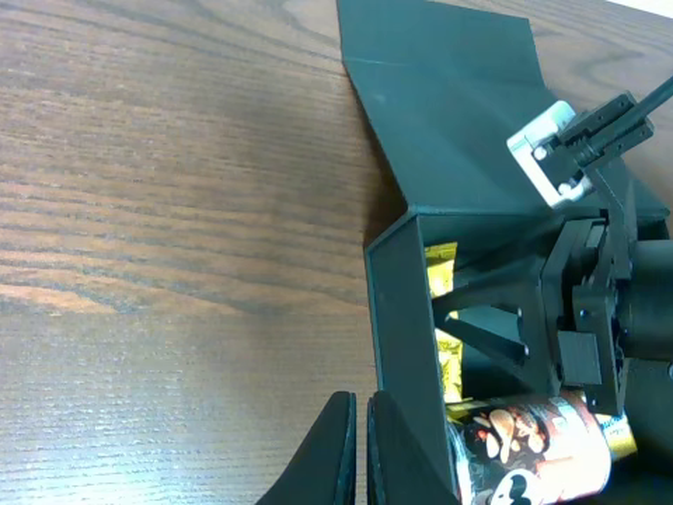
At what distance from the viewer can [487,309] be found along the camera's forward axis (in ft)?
0.819

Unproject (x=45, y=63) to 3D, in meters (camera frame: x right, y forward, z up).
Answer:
(-0.189, 0.304, 0.123)

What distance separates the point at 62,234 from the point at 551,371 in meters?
0.281

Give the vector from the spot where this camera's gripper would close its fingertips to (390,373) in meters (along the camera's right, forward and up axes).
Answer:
(0.030, 0.193, -0.043)

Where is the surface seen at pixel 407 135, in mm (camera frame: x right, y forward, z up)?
(48, 305, 79)

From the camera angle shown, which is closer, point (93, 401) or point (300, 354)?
point (93, 401)

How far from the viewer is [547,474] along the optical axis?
24.3 centimetres

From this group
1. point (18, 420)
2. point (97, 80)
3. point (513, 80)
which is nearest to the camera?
point (18, 420)

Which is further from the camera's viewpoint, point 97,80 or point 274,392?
point 97,80

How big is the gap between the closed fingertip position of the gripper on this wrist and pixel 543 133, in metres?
0.151

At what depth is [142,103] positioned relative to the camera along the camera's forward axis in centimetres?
31.4

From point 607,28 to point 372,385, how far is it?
465 millimetres

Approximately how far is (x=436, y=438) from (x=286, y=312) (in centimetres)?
12.3

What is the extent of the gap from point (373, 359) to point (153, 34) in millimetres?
278

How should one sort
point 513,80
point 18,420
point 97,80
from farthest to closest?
point 513,80 → point 97,80 → point 18,420

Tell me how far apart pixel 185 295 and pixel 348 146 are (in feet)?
0.528

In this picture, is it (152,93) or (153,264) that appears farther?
(152,93)

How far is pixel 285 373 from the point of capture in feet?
0.957

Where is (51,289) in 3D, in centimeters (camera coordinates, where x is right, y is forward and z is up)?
(-16.4, 27.0, -2.1)

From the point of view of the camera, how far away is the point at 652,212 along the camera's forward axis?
30.3cm

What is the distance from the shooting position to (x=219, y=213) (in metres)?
0.308

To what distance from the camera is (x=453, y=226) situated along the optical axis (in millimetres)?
277

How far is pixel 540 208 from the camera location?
11.08 inches

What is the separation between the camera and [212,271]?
0.297 meters

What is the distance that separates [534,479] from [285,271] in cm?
19.3

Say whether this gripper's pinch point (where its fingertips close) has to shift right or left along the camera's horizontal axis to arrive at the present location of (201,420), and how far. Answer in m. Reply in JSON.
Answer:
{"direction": "left", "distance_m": 0.084}

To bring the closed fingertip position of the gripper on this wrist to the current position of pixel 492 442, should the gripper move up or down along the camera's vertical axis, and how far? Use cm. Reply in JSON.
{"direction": "down", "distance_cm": 6.8}
